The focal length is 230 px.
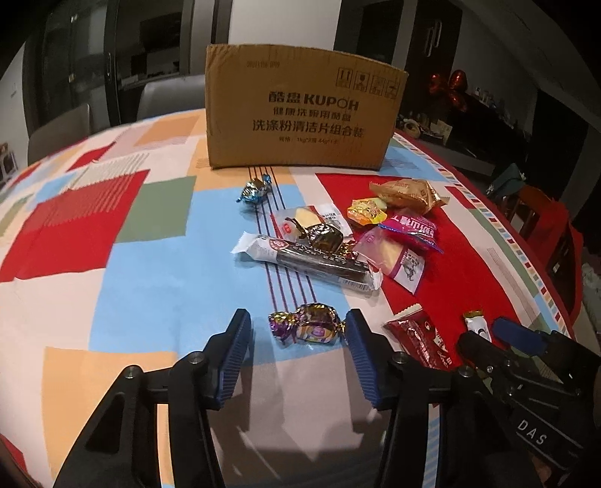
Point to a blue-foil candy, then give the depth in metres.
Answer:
(254, 190), 0.197 metres

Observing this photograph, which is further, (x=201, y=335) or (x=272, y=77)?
(x=272, y=77)

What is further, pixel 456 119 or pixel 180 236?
pixel 456 119

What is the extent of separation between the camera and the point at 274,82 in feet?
0.616

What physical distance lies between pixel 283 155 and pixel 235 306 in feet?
0.638

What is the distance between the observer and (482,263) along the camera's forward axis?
19.9 cm

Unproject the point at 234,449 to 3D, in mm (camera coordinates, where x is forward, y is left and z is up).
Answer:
(82, 32, -97)

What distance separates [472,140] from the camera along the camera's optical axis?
213.0 centimetres

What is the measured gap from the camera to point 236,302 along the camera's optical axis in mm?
142

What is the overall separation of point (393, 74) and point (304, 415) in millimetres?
325

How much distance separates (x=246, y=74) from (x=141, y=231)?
183 mm

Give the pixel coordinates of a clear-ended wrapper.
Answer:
(307, 261)

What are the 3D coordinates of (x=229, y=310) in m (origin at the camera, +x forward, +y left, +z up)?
(0.137, 0.043, -0.034)

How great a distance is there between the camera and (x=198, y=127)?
14.72 inches

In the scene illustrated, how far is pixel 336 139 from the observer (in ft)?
0.826

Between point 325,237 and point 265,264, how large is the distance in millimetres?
48

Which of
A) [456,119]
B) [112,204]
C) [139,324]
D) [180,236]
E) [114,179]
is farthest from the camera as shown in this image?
[456,119]

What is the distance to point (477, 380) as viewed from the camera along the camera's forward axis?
2.16 inches

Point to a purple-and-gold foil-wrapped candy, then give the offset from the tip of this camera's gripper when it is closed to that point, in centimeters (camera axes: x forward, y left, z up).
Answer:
[307, 325], offset (-1.1, -0.6, -0.3)

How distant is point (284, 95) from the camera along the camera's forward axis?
0.201 metres

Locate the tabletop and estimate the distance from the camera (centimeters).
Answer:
(150, 292), 13.5 centimeters
